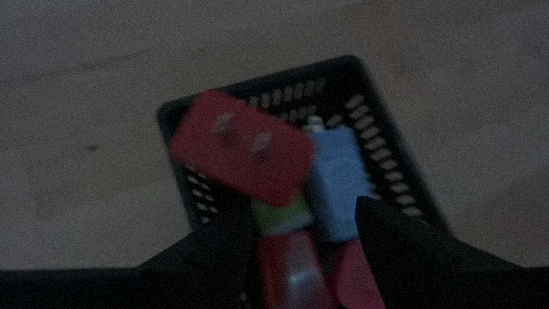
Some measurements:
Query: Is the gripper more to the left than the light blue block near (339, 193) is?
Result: Yes.
